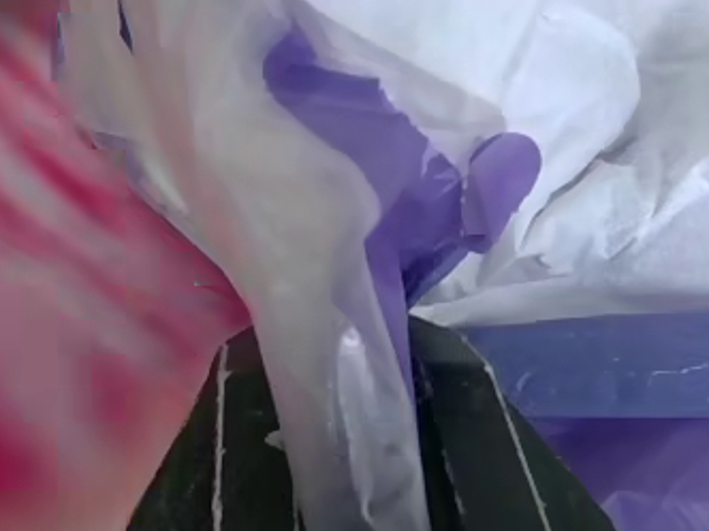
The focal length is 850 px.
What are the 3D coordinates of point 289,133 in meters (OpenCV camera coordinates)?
(-0.005, -0.011, 0.069)

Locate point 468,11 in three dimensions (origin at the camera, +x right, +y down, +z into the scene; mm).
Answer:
(15, -34, 115)

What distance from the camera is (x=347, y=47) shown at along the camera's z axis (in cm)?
8.2

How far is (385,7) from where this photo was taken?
4.23 inches

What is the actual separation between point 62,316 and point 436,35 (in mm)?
75

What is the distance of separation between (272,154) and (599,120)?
0.070 m

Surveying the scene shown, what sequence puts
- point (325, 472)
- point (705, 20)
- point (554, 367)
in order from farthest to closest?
point (705, 20) > point (554, 367) > point (325, 472)

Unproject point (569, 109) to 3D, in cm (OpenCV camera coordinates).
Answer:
(3.0, -2.2, 12.1)

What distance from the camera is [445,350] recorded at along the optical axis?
7.6 centimetres

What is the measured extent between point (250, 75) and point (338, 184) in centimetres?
1.7

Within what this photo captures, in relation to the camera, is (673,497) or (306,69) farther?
(673,497)

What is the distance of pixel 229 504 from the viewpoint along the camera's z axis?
0.060 metres

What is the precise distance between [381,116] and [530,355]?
0.041m

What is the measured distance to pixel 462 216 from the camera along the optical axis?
0.082 m

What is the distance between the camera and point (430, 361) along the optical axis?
0.074m

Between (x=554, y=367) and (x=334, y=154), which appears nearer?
(x=334, y=154)

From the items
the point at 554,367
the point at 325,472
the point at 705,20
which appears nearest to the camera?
the point at 325,472

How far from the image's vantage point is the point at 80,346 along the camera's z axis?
135 mm

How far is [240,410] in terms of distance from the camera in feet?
0.221

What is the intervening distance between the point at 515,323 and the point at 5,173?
0.093 meters

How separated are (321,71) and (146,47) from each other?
25 mm

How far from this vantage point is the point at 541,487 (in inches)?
2.53

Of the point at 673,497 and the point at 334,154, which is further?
the point at 673,497
